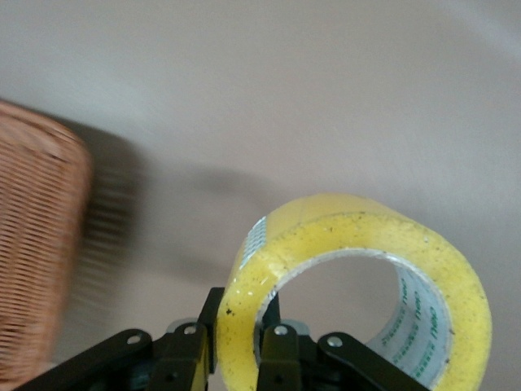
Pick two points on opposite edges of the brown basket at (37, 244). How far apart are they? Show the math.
Physical size ≈ 20.5 cm
Edge pixels: (45, 116), (45, 365)
Size in pixels = 365 − 116 = 249 px
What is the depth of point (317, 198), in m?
0.156
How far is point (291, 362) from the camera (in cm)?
9.2
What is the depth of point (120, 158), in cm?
29.3
